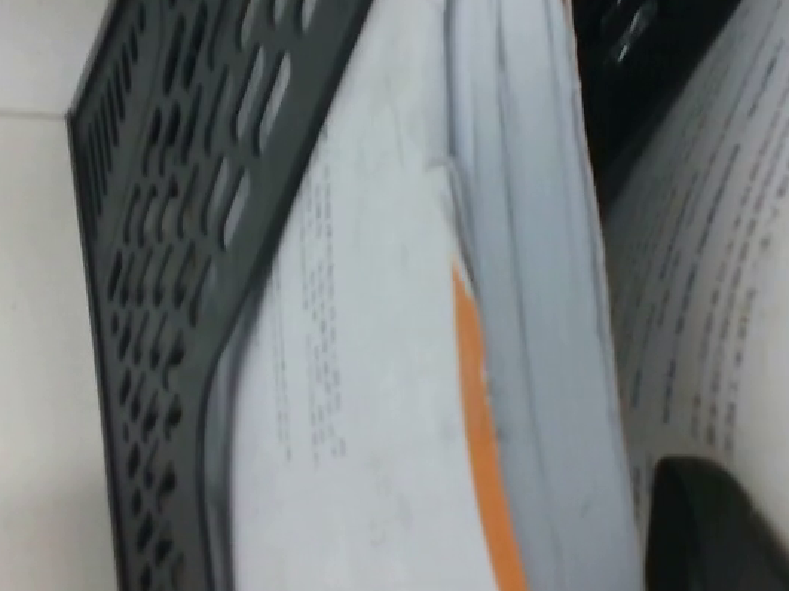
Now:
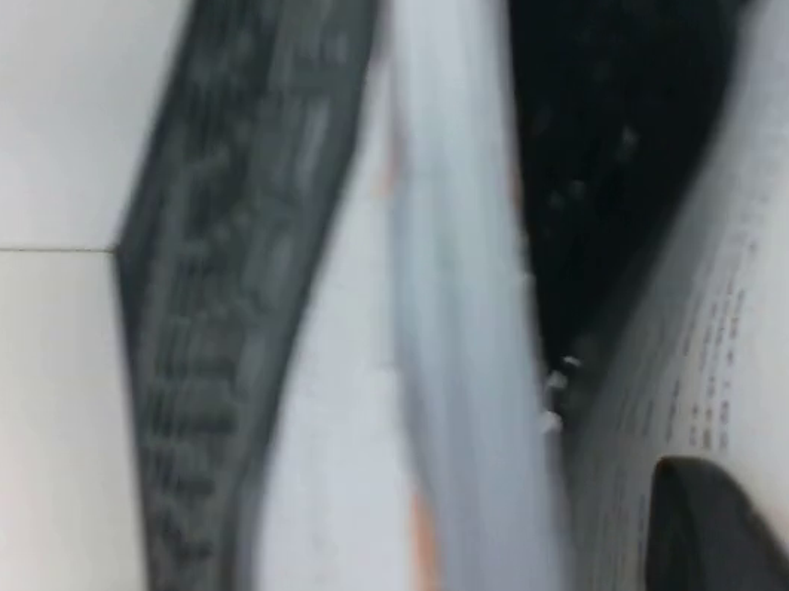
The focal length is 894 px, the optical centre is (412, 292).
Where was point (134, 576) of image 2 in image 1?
[90, 449]
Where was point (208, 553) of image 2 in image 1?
[178, 419]
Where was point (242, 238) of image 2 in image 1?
[233, 80]
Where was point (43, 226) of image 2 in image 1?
out of view
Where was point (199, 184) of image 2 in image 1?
[180, 28]
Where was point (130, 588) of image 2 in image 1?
[85, 461]
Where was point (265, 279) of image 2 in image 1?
[261, 121]
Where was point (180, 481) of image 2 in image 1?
[148, 347]
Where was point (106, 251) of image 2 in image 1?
[58, 117]
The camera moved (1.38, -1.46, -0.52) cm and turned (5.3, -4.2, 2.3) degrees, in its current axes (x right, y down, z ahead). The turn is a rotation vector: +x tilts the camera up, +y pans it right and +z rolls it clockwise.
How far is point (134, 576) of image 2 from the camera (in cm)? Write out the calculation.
Match in image 1: (90, 449)
Lens distortion: small
With the camera's turn undone = (90, 449) rotated by (-5.3, 4.2, -2.3) degrees = (164, 543)
Shift in y = 543 - 576 = -33 px
Pixels from centre = 543 - 292 = 251 px
Depth = (focal length * move down - pixels from centre * move ahead) / shift = (894 * (-1.46) - 251 * (-0.52)) / (-33) = (-1305.24 - (-130.52)) / (-33) = -1174.72 / (-33) = 35.6 cm
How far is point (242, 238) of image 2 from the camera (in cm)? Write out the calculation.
Match in image 1: (233, 80)
Lens distortion: small
With the camera's turn undone = (233, 80) rotated by (-5.3, 4.2, -2.3) degrees = (296, 174)
Shift in y = 174 - 238 = -64 px
Pixels from centre = 174 - 292 = -118 px
Depth = (focal length * move down - pixels from centre * move ahead) / shift = (894 * (-1.46) - (-118) * (-0.52)) / (-64) = (-1305.24 - 61.36) / (-64) = -1366.6 / (-64) = 21.4 cm
